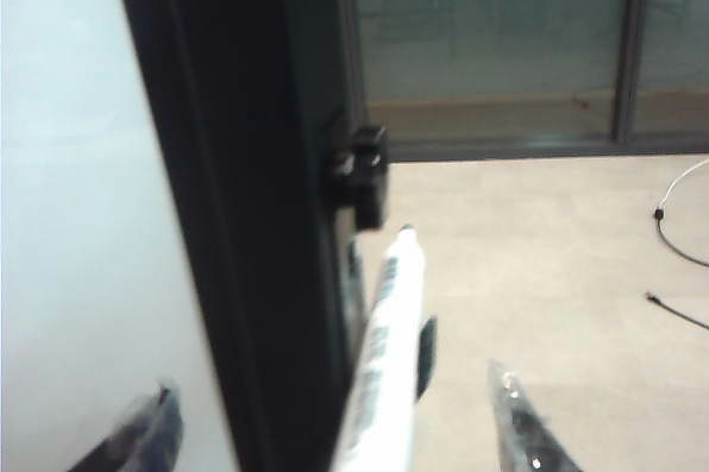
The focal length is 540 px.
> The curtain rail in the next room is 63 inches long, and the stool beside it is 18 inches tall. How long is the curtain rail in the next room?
63 inches
> Give me the range from the camera to the pen at (388, 354).
13.7cm.
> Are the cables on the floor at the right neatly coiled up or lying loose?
They are lying loose on the floor.
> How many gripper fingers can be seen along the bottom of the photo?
Two
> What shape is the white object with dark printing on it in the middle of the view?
Long and thin, with a tapered tip
